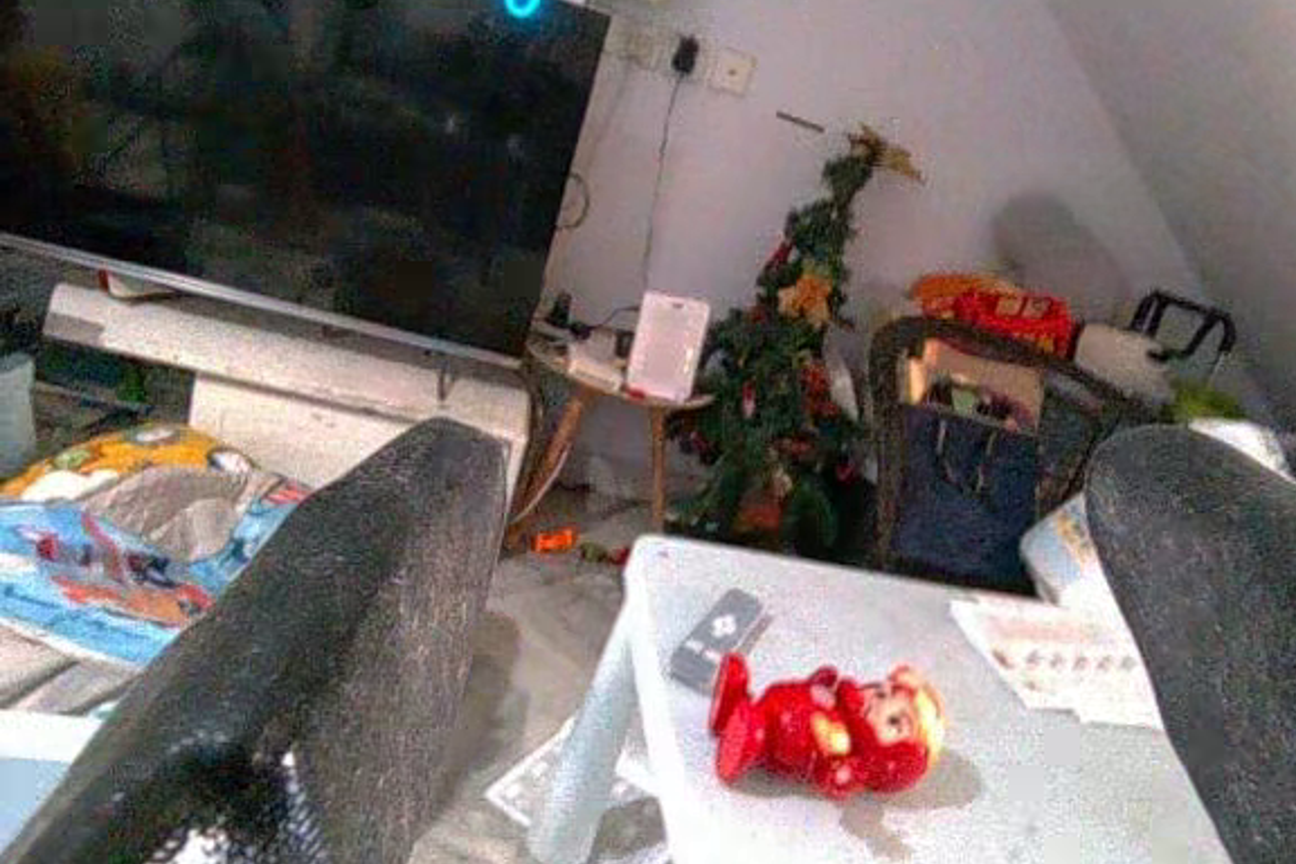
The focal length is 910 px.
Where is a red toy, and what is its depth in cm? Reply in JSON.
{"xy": [833, 732], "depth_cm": 64.2}
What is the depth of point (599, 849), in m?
1.13
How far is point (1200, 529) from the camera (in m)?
0.08
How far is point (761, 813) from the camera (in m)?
0.63
